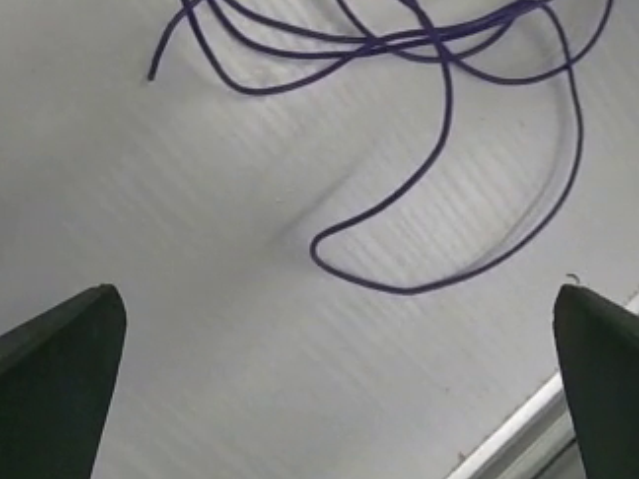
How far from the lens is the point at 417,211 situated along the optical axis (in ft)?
0.762

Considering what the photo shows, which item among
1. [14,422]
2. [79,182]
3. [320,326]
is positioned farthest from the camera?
[320,326]

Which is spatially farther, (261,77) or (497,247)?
(497,247)

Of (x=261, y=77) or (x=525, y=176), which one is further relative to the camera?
(x=525, y=176)

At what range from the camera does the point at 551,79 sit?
0.770ft

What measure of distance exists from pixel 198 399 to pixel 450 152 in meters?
0.104

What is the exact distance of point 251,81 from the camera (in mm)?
216

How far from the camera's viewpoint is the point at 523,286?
0.800ft

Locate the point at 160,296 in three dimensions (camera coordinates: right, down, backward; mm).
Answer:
(-46, 17, -220)

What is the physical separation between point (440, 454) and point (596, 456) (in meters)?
0.127

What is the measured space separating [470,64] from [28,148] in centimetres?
12.7

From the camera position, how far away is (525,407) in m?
0.251

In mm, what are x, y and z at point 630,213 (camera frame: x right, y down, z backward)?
(99, -8, -248)

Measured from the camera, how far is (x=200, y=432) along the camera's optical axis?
229mm

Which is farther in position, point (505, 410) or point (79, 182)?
point (505, 410)

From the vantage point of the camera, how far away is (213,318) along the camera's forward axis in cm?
22.4

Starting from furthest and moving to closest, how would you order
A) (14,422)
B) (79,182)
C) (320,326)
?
(320,326), (79,182), (14,422)

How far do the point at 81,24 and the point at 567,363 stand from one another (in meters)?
0.148

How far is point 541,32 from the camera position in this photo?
23.1 centimetres

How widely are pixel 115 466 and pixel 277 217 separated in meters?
0.085

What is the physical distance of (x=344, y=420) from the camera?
0.238 metres

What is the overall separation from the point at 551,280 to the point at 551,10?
0.084 metres

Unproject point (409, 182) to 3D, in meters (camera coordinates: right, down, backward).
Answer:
(0.025, -0.016, -0.230)
